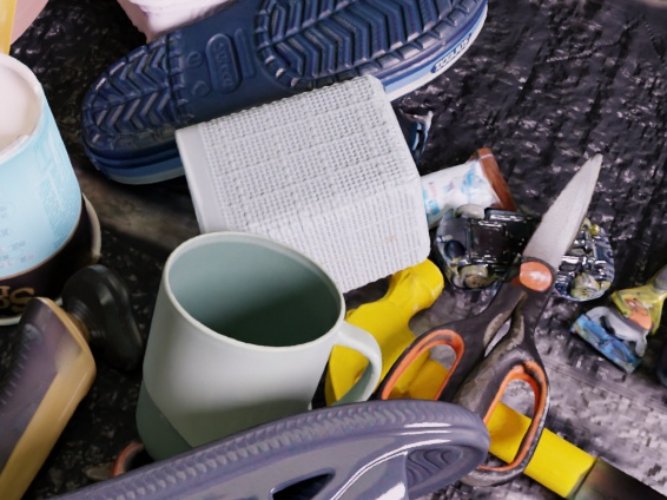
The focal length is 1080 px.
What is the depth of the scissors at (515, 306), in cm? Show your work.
Opposite edges: (601, 163), (375, 398)
Real size across the line of sight ≈ 17.3 cm
Size in pixels = √((601 − 375)² + (398 − 163)²) = 326 px
Distance = focal length × real size ÷ size in pixels = 1080 × 17.3 ÷ 326 = 57.3 cm
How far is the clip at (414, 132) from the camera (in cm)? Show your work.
Opposite edges: (415, 113), (415, 163)
Real size across the line of sight ≈ 3.0 cm
Size in pixels = 163 − 113 = 50 px
Distance = focal length × real size ÷ size in pixels = 1080 × 3.0 ÷ 50 = 64.8 cm
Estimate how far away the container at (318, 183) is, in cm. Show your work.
Opposite edges: (199, 230), (415, 165)
Real size across the line of sight ≈ 12.0 cm
Size in pixels = √((415 − 199)² + (230 − 165)²) = 226 px
Distance = focal length × real size ÷ size in pixels = 1080 × 12.0 ÷ 226 = 57.3 cm
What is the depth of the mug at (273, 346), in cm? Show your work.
Opposite edges: (142, 360), (381, 360)
Real size across the line of sight ≈ 11.6 cm
Size in pixels = 381 − 142 = 239 px
Distance = focal length × real size ÷ size in pixels = 1080 × 11.6 ÷ 239 = 52.4 cm
